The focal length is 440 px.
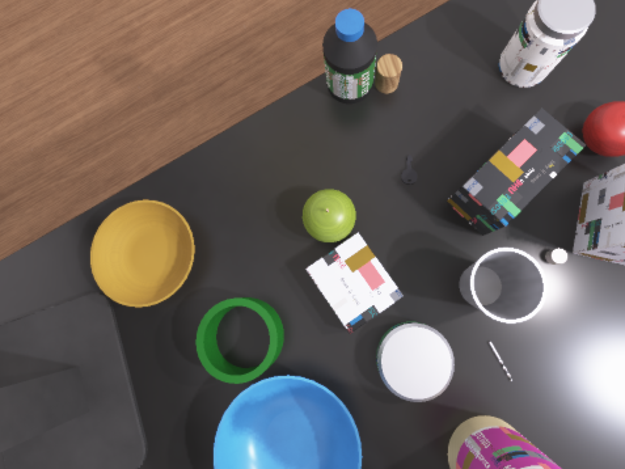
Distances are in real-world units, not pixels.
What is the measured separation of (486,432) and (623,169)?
31.0cm

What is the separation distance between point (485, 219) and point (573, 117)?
0.20 metres

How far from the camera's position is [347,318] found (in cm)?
50.3

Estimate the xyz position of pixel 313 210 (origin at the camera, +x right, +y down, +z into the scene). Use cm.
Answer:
(0.2, -2.9, 50.0)

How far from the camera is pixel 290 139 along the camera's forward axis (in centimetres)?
57.2

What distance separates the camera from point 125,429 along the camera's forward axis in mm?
534

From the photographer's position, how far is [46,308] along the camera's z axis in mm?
563

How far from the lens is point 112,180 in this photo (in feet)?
4.36

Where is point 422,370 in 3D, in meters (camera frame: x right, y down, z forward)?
(0.122, 0.149, 0.488)

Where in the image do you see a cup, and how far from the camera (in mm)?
[505,284], 513 mm

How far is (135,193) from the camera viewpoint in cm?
58.2

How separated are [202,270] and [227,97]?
91.0cm

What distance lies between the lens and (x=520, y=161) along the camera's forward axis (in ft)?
1.51

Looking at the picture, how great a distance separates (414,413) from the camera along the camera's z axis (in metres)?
0.52

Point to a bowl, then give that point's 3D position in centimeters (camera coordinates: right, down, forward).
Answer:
(142,253), at (-21.8, 2.3, 56.6)

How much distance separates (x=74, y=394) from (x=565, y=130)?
0.63 m

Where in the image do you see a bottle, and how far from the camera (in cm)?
(350, 56), 46.9 cm
